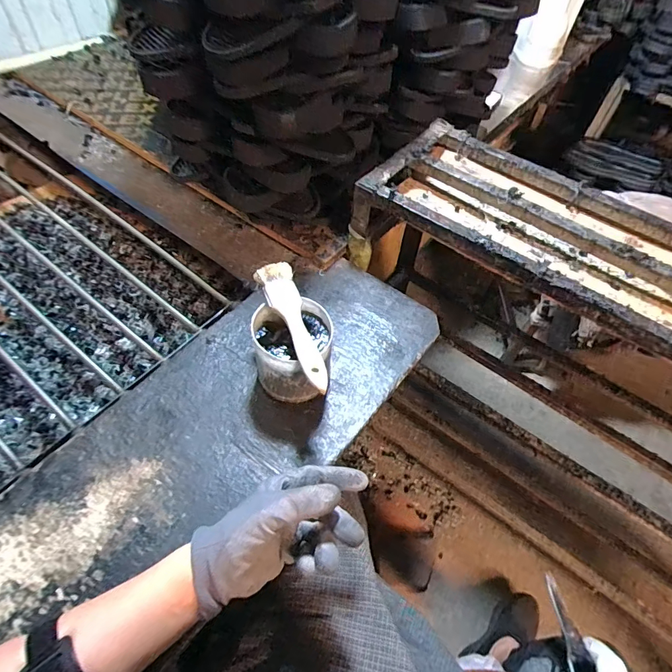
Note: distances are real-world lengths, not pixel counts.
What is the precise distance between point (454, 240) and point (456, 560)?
0.893m

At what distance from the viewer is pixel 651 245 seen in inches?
22.28

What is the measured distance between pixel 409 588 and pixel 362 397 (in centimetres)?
75.0

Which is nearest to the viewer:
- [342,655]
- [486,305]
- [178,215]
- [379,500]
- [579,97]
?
[342,655]

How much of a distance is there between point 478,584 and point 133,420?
96.9 centimetres

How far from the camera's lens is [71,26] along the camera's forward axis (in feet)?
3.259

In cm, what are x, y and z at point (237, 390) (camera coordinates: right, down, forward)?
(-11.9, 6.6, 50.4)

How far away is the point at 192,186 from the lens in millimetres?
715

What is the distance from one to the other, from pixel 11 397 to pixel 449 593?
1.015m

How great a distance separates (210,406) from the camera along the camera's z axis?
492mm

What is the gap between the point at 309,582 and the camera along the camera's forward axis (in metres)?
0.479

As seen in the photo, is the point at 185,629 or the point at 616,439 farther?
the point at 616,439

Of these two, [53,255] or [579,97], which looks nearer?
[53,255]

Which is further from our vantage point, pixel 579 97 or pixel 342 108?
pixel 579 97

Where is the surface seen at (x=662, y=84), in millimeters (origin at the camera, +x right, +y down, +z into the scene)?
(1080, -831, 1377)

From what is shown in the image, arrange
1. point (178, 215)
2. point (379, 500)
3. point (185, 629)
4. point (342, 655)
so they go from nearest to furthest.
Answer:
point (185, 629), point (342, 655), point (178, 215), point (379, 500)

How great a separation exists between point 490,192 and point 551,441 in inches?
39.87

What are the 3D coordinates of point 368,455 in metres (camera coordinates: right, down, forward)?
(0.091, 0.339, 1.184)

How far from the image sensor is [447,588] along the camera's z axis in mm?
1028

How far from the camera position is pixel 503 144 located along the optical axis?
207.4 cm

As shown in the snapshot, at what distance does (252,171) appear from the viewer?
596mm

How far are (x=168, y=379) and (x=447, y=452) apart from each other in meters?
0.948

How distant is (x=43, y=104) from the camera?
2.858 feet
